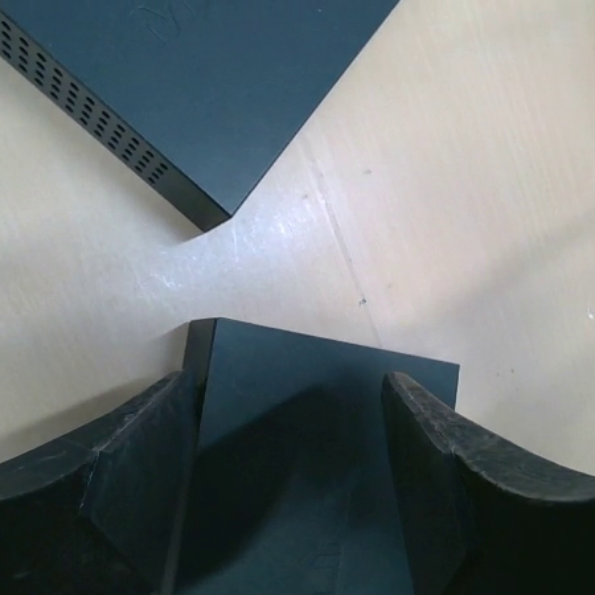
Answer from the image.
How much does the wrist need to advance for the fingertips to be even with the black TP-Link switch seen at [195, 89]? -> About 6.5 cm.
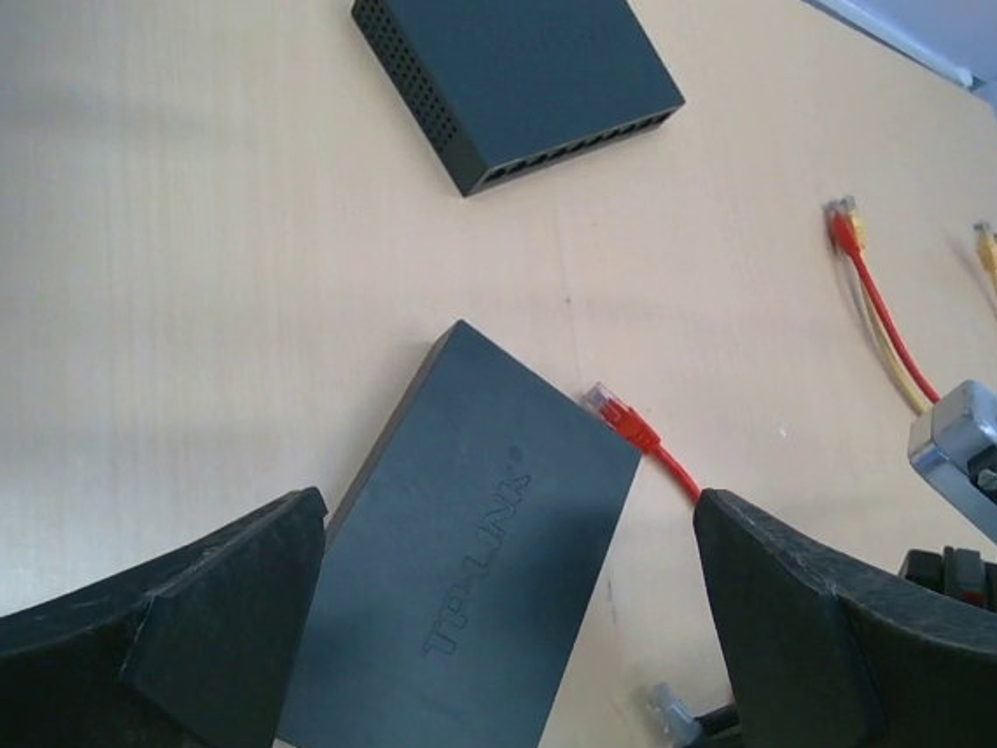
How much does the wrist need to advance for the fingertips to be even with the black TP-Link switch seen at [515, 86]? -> About 24.5 cm.
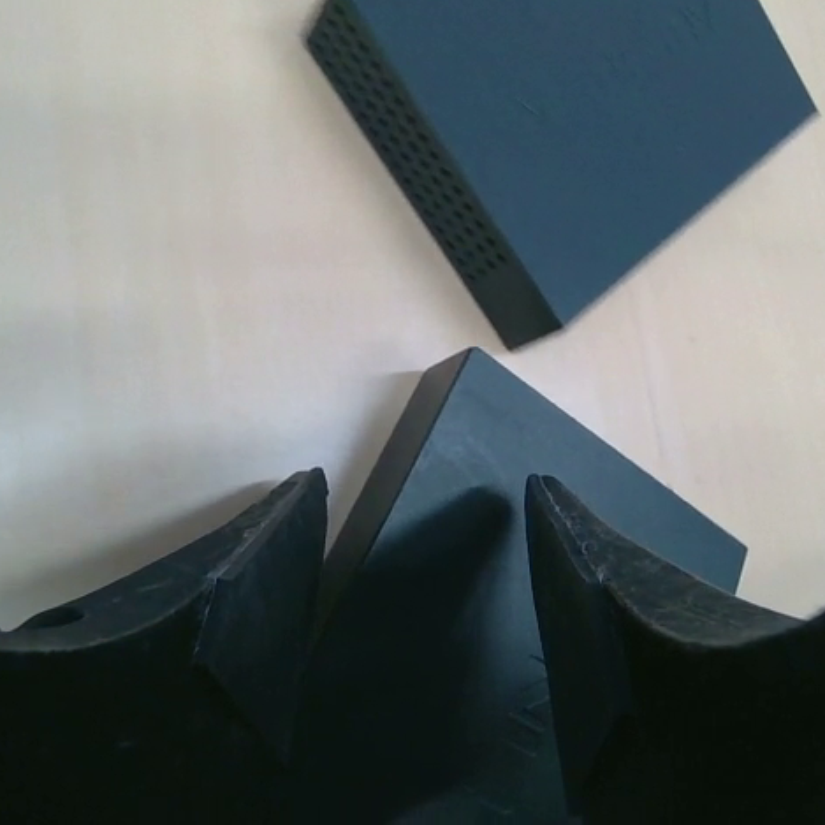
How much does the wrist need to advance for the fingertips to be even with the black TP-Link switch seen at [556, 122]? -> About 9.0 cm.
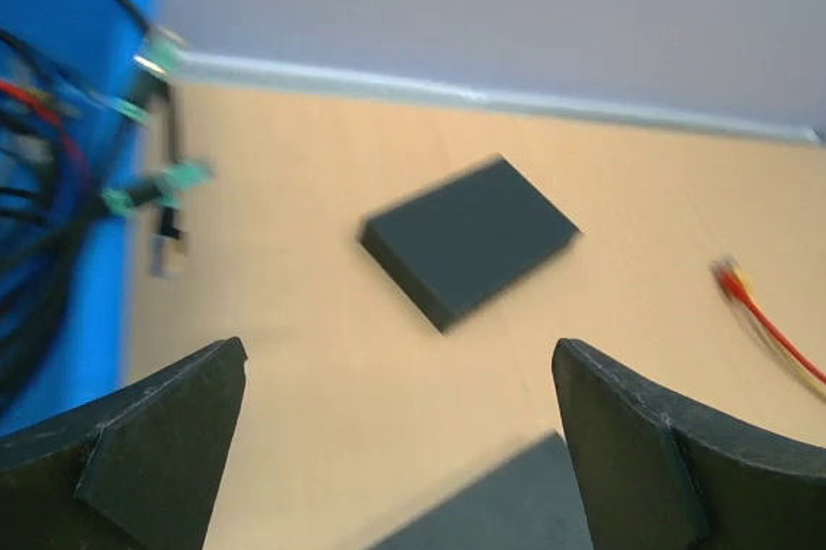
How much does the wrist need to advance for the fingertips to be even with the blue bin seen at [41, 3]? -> About 31.9 cm.
